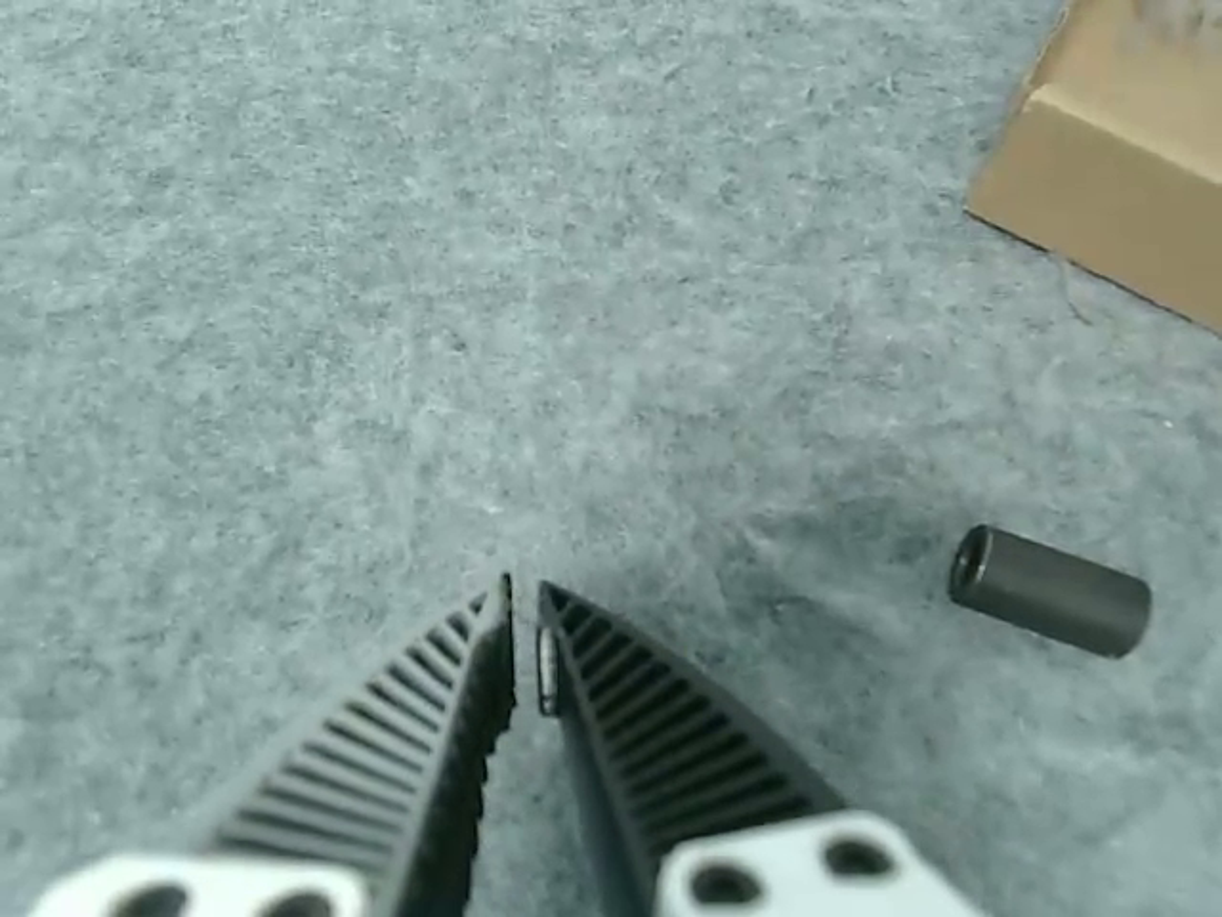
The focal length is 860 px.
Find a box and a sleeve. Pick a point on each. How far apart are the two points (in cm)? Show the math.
Box: pixel (1127, 172), depth ≈ 19.0 cm
Sleeve: pixel (1051, 589), depth ≈ 16.9 cm
Offset across the image ≈ 9.2 cm
Depth offset = 19.0 − 16.9 = 2.1 cm
Distance = √(offset across the image² + depth offset²) = √(9.2² + 2.1²) = 9.4 cm
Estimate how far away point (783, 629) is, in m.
0.18
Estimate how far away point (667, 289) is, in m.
0.20
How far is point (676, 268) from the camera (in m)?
0.20
